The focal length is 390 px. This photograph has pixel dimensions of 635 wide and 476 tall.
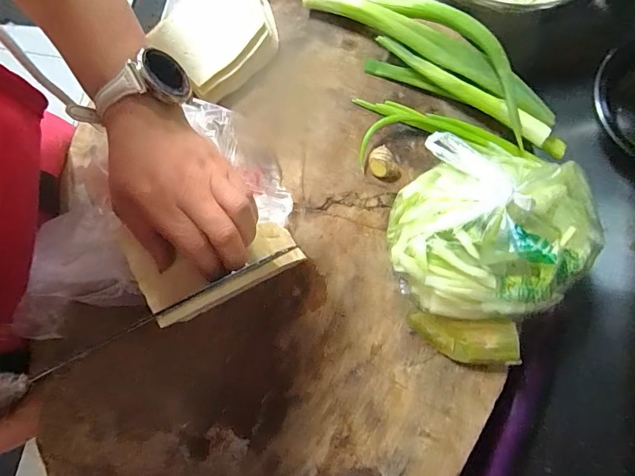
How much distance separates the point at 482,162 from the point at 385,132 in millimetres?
111

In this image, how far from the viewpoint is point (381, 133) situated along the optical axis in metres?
0.377

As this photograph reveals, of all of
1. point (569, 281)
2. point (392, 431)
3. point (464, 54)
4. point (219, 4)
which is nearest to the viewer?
point (569, 281)

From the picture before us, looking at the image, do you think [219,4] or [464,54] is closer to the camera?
[464,54]

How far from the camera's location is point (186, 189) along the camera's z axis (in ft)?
0.804

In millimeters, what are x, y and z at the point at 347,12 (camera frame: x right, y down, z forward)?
(30, -222, 381)

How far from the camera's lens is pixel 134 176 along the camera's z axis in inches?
9.78

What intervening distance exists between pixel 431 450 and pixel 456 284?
14.0 centimetres

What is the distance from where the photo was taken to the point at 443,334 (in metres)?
0.311

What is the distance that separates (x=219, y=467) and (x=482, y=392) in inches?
8.83

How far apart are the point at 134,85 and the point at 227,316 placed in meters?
0.195

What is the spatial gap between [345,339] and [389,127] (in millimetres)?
205

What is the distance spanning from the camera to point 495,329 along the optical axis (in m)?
0.294

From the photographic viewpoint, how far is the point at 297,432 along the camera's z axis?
32.2cm

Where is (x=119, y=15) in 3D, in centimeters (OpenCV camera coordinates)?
(-13.3, -15.0, 26.0)

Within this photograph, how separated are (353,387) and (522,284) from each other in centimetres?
15.8

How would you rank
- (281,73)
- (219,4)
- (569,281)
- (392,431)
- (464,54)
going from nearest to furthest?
(569,281)
(392,431)
(464,54)
(281,73)
(219,4)

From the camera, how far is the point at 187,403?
0.328 metres

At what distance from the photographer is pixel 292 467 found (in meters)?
0.317

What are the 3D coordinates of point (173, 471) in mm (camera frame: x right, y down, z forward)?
(-118, 191, 317)

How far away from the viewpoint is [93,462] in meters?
0.318

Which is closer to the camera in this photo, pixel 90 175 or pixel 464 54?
pixel 90 175
